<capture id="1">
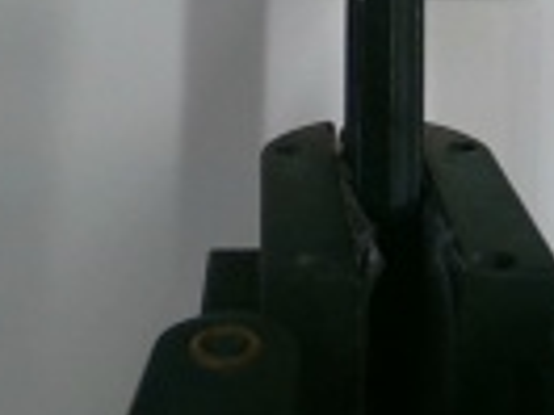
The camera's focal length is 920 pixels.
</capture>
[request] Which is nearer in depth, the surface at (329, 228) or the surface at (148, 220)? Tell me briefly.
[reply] The surface at (329, 228).
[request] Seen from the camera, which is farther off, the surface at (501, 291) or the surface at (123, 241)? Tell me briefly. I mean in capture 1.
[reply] Probably the surface at (123, 241).
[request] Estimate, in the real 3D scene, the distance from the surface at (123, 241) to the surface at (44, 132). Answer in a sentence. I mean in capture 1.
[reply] My estimate is 2.4 cm.
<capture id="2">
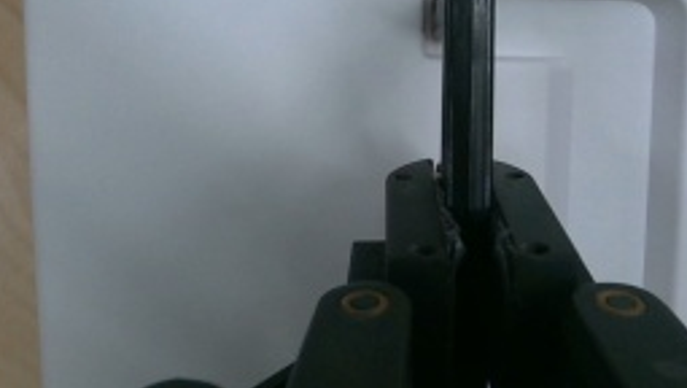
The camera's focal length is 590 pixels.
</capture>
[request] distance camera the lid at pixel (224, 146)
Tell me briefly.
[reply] Maybe 15.7 cm.
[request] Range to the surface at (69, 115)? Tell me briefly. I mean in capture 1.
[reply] About 16.0 cm.
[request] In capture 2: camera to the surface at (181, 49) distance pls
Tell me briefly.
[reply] Roughly 15.4 cm from the viewpoint.
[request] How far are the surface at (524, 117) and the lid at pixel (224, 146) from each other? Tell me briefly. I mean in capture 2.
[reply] 8.0 cm or so.
